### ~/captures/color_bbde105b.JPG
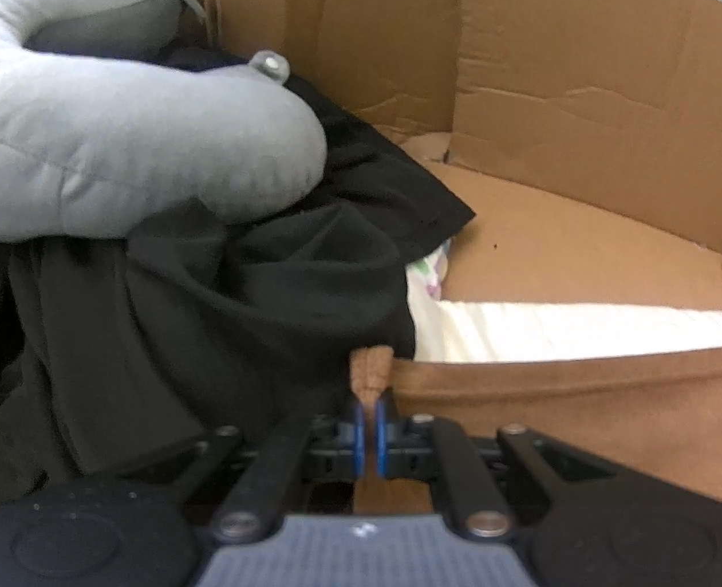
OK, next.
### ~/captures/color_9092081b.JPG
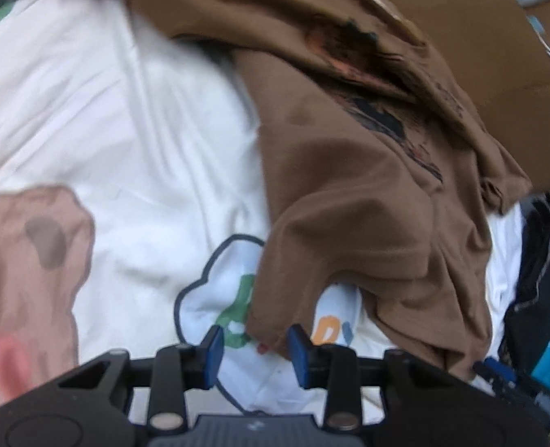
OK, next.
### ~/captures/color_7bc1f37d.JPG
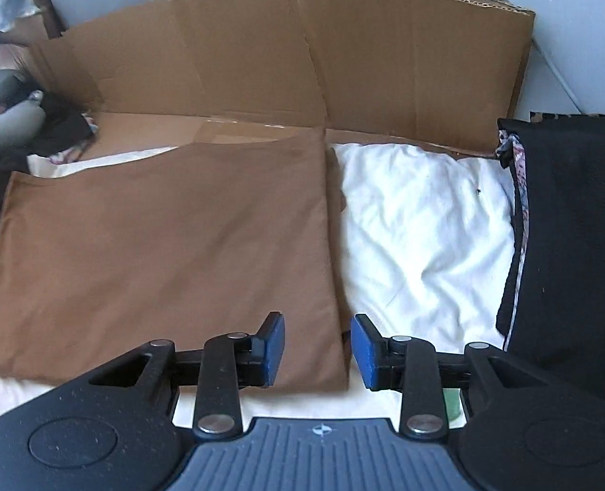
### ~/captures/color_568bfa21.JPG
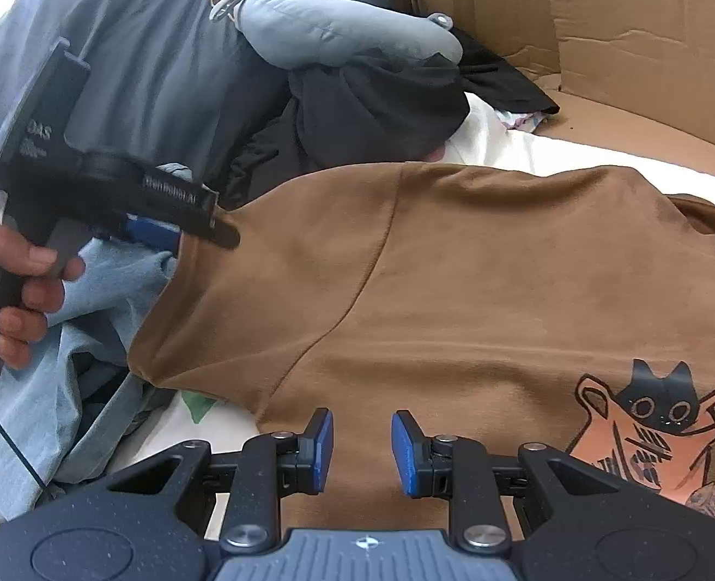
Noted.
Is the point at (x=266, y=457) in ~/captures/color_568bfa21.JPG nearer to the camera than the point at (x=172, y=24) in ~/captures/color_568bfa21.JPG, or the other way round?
point at (x=266, y=457) in ~/captures/color_568bfa21.JPG
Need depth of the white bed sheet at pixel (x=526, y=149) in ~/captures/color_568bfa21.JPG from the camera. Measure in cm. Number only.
34.8
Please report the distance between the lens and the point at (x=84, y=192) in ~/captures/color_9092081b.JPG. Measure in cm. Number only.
14.9
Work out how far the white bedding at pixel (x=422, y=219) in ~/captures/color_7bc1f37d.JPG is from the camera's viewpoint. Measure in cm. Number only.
35.9
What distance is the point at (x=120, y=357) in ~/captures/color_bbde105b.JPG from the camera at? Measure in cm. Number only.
13.7
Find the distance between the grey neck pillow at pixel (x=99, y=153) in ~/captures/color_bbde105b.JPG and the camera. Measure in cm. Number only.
13.0
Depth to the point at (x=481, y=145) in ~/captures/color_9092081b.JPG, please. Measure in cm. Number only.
32.9
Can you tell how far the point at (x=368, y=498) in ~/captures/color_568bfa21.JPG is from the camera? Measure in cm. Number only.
19.7
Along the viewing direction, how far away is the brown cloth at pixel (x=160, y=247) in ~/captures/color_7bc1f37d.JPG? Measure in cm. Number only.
39.9
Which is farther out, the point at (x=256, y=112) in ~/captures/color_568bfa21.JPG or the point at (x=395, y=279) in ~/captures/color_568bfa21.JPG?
point at (x=256, y=112) in ~/captures/color_568bfa21.JPG
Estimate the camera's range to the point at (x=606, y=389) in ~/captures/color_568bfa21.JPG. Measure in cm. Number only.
17.2
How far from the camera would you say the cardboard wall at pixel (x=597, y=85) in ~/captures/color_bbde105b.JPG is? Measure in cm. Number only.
26.5
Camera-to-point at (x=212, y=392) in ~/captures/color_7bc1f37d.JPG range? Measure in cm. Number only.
6.8
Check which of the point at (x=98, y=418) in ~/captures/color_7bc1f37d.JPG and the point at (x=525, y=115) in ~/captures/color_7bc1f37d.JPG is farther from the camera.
point at (x=525, y=115) in ~/captures/color_7bc1f37d.JPG
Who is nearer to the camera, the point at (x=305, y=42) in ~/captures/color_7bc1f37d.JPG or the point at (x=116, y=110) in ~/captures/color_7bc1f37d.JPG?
point at (x=305, y=42) in ~/captures/color_7bc1f37d.JPG
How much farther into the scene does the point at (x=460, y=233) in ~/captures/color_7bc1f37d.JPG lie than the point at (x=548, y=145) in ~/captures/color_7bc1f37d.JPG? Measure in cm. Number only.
10.9
